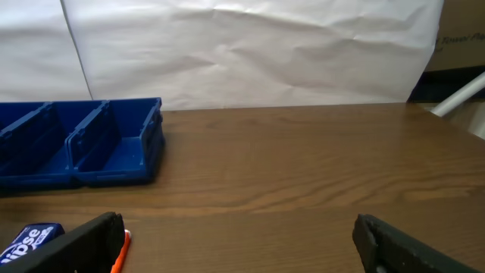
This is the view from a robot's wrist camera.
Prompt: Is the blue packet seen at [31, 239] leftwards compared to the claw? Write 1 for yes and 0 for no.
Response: 1

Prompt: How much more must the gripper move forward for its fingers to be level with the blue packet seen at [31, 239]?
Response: 9.9 centimeters

